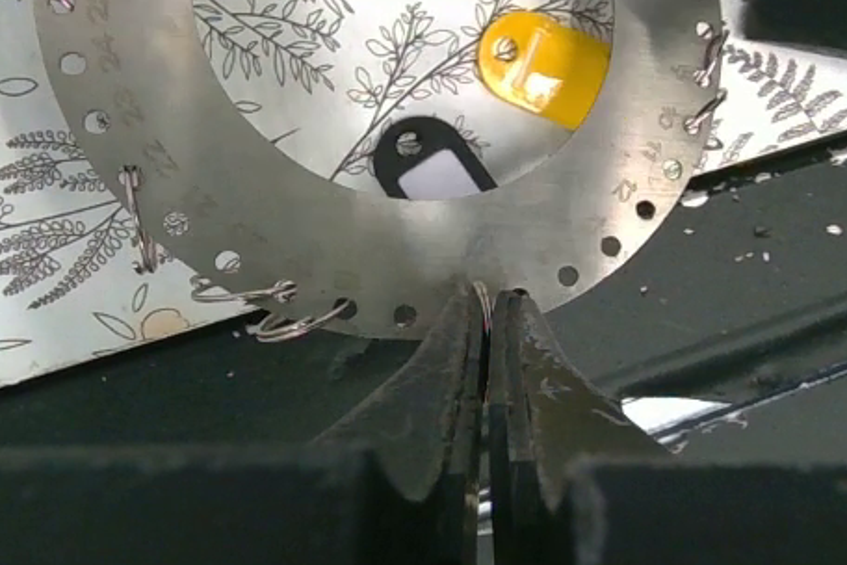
Is the yellow key at <545, 67> wider than 2.9 inches across? Yes or no? No
Which way in the image, up or down, should the robot move the yellow key at <545, 67> to put it at the black key at <433, 158>? down
